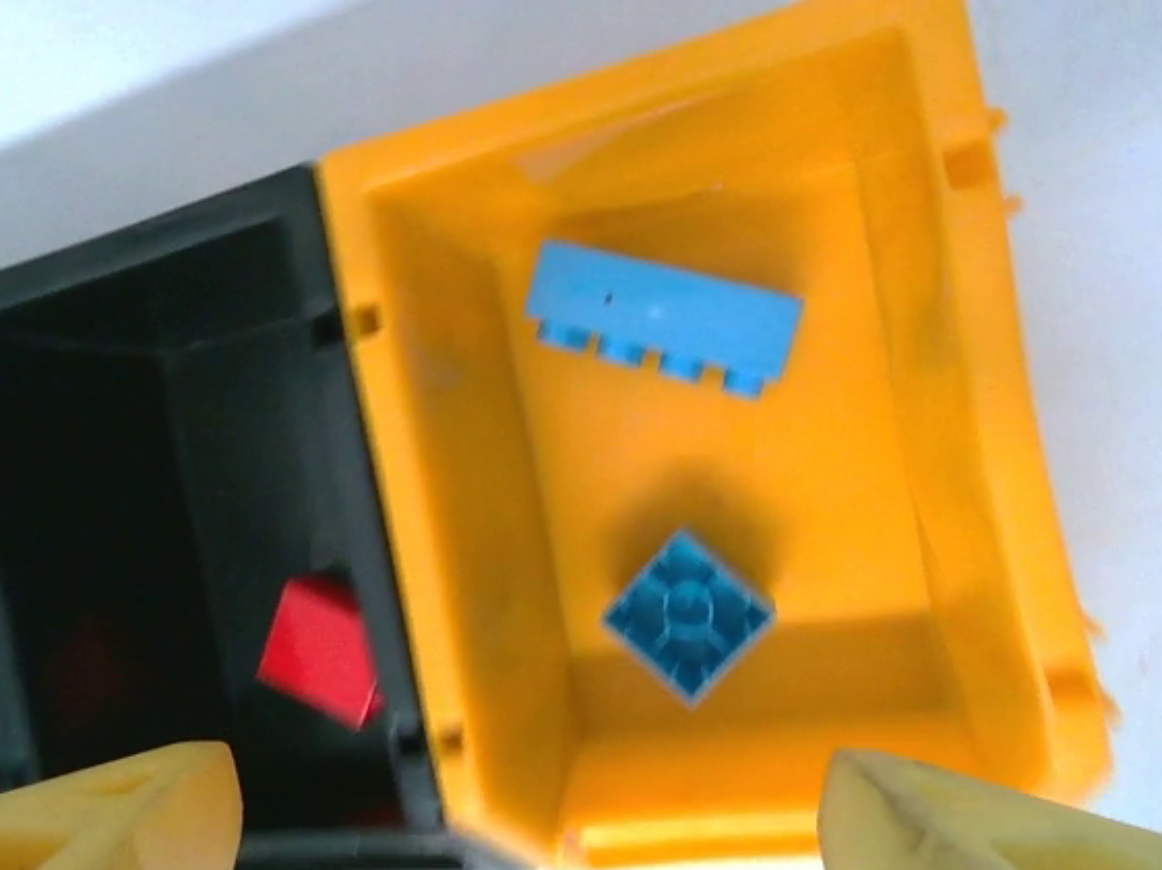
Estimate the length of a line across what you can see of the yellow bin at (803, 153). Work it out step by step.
True span ≈ 17.3 cm
Opposite edges: (642, 59), (792, 851)
Span in pixels = sqrt((792 - 642)^2 + (851 - 59)^2) = 806 px
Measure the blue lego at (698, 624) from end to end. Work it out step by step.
True span ≈ 3.2 cm
Opposite edges: (643, 571), (735, 660)
Span in pixels = sqrt((735 - 643)^2 + (660 - 571)^2) = 128 px
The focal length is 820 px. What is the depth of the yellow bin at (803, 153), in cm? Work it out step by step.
Depth = focal length * true span / span in pixels = 820 * 17.3 / 806 = 17.6 cm
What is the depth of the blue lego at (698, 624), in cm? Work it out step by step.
Depth = focal length * true span / span in pixels = 820 * 3.2 / 128 = 20.5 cm
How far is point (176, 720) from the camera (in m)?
0.251
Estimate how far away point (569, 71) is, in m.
0.223
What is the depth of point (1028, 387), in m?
0.133
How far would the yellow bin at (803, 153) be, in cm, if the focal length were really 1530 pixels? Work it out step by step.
Depth = focal length * true span / span in pixels = 1530 * 17.3 / 806 = 32.8 cm
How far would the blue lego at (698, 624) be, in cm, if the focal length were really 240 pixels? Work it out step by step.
Depth = focal length * true span / span in pixels = 240 * 3.2 / 128 = 6.0 cm
